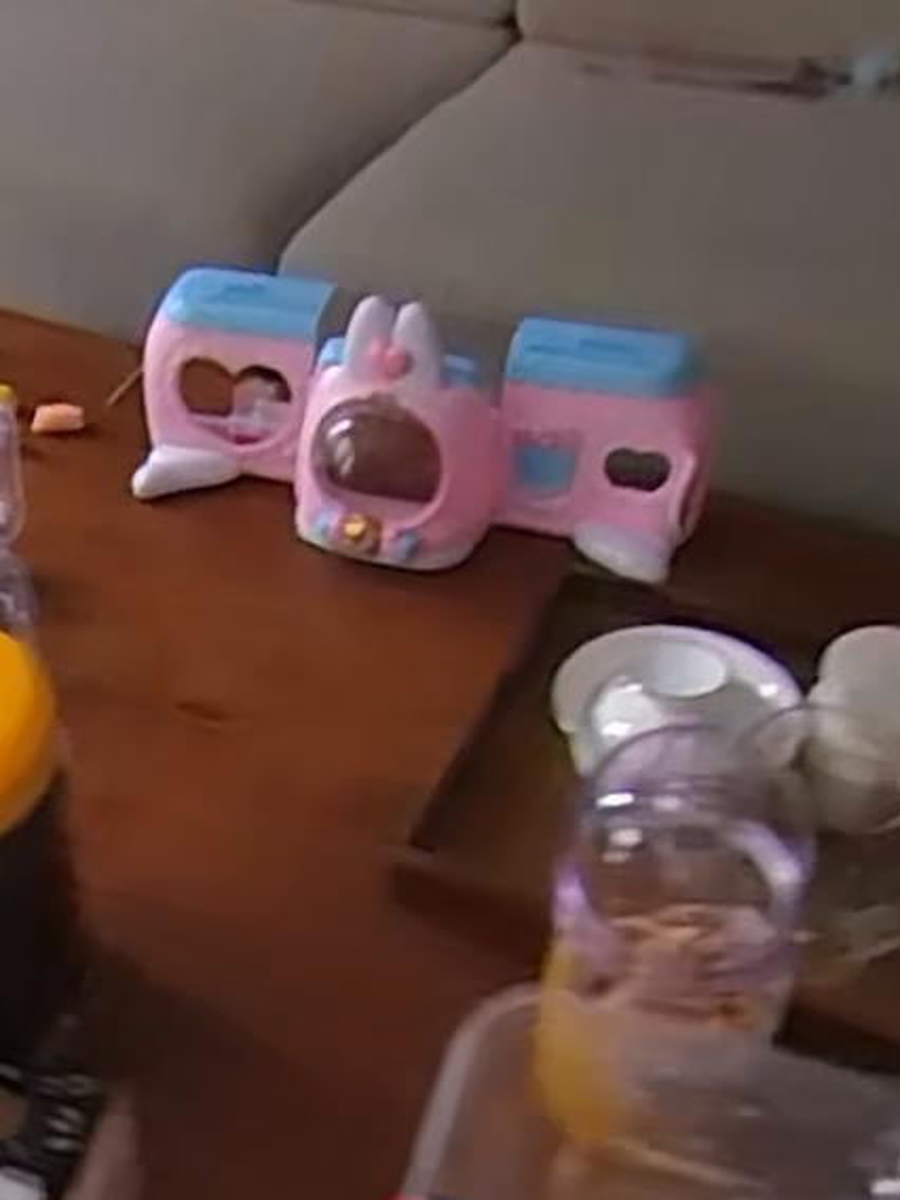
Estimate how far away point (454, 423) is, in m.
0.664
